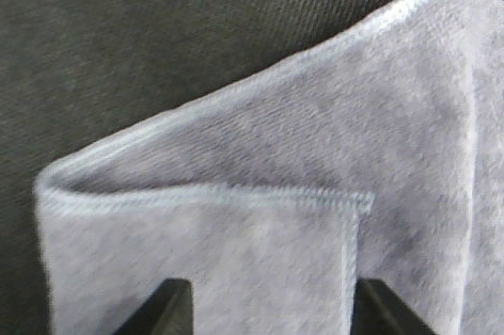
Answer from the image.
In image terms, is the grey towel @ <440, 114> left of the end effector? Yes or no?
No.
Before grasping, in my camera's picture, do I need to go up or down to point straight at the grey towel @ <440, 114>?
Up.
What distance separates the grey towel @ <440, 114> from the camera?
0.164 m.
